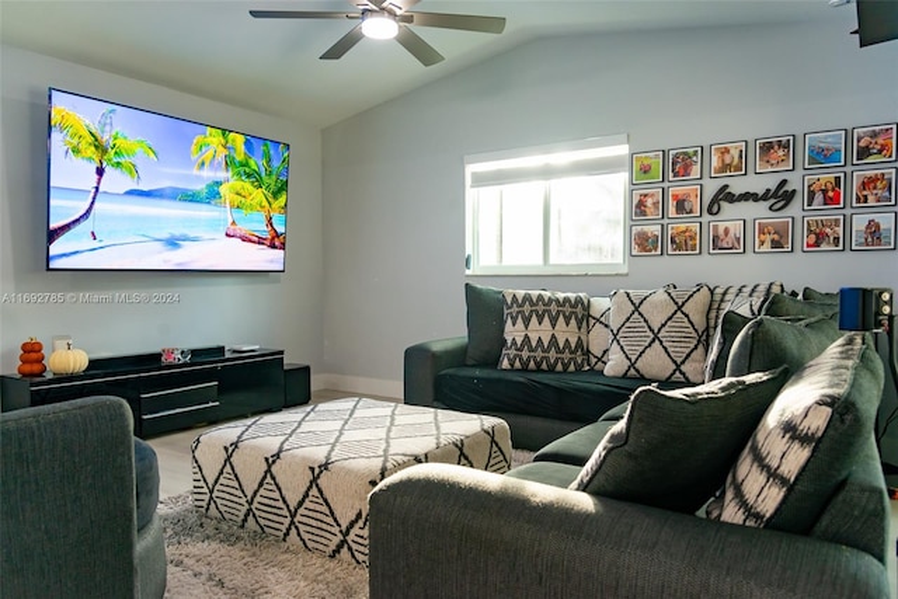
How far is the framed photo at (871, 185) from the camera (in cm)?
329.1
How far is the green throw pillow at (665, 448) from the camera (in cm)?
99.9
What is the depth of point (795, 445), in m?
0.859
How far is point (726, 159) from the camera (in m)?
3.710
